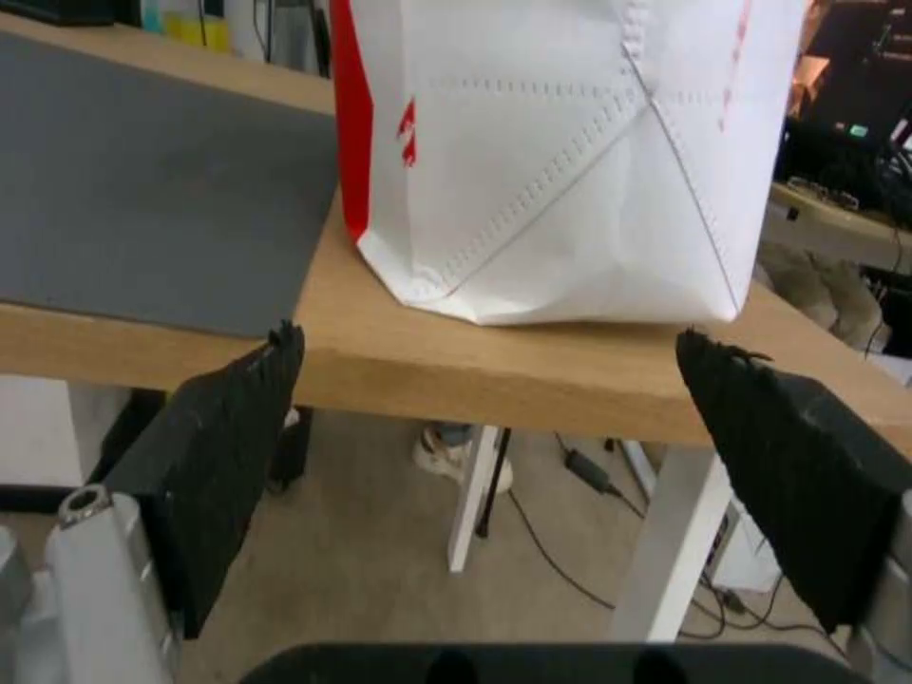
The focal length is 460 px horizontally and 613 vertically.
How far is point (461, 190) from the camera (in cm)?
20.6
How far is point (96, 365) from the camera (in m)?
0.178
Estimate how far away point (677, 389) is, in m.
0.210
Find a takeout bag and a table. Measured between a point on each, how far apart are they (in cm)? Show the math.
Takeout bag: at (570, 161), depth: about 20.4 cm
Table: at (532, 380), depth: about 19.4 cm
Gap in the image plane: about 7.5 cm
Depth gap = 20.4 - 19.4 = 1.0 cm
Total distance = sqrt(gap in the image plane^2 + depth gap^2) = sqrt(7.5^2 + 1.0^2) = 7.6 cm
